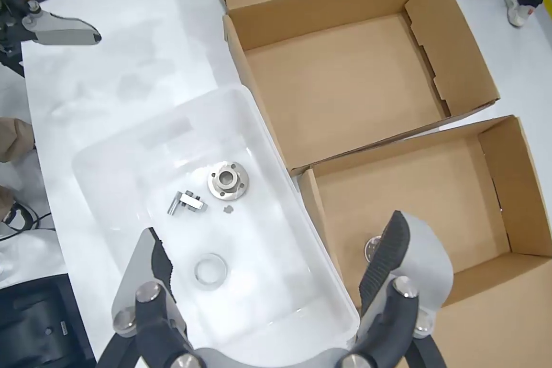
Prompt: Can the hand, opened 2.3 centimeters, get around the flanged hub at pixel [229, 182]?
Response: No.

Prompt: The small bracket at pixel [187, 202] is how far from the flanged hub at pixel [229, 182], in cm?
Response: ~6.3 centimeters.

